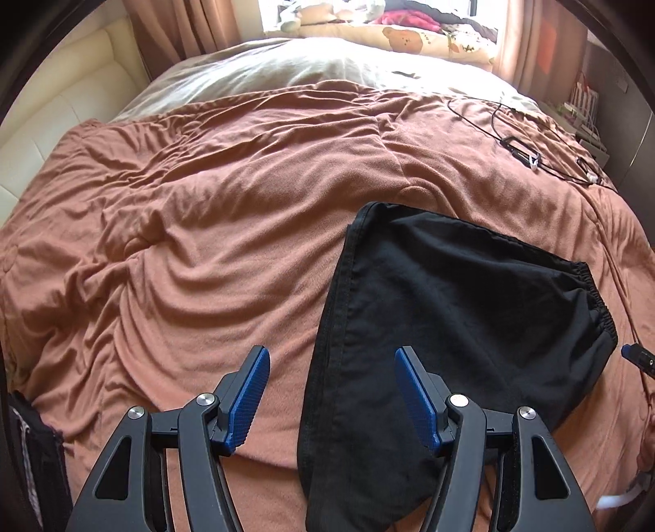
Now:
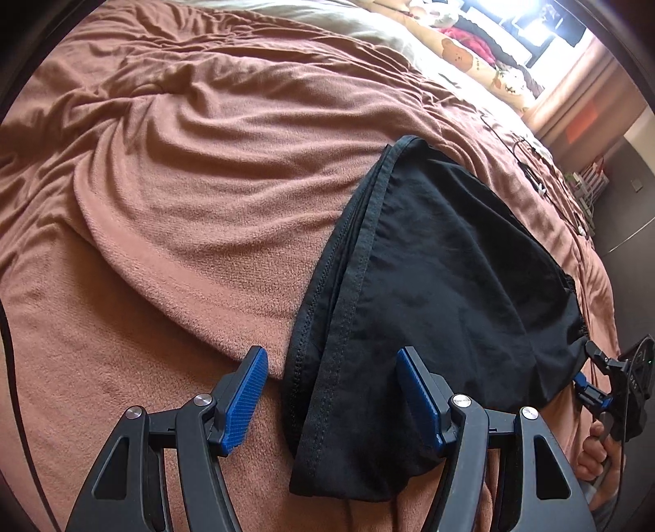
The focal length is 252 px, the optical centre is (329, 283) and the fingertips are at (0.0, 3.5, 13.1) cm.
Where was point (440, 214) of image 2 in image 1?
[409, 291]
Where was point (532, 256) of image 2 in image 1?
[520, 287]
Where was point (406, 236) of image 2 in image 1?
[377, 331]
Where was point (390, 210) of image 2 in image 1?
[357, 311]
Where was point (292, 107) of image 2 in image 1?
[254, 225]
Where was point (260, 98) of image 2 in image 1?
[225, 224]
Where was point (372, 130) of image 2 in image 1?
[331, 213]
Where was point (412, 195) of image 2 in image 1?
[379, 279]
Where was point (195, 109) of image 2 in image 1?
[180, 259]
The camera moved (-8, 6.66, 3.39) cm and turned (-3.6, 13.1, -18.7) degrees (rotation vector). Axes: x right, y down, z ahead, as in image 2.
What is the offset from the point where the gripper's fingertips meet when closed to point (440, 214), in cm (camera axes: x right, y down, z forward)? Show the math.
Same point in image 1: (409, 291)
Lens distortion: too large to triangulate
Estimated depth ≈ 19.6 cm
Right of the camera ≈ 9.6 cm
Down from the camera ≈ -5.9 cm
Offset = (right, down, depth) - fingertips = (9.6, -5.9, 19.6) - (0.0, 3.5, 13.1) = (9.6, -9.4, 6.5) cm
Between the fingers? no
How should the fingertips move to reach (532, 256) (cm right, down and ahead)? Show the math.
Same point in image 1: (520, 287)
Lens distortion: too large to triangulate
Estimated depth ≈ 18.9 cm
Right of the camera ≈ 20.2 cm
Down from the camera ≈ -2.6 cm
Offset = (right, down, depth) - fingertips = (20.2, -2.6, 18.9) - (0.0, 3.5, 13.1) = (20.2, -6.1, 5.8) cm
Between the fingers? no
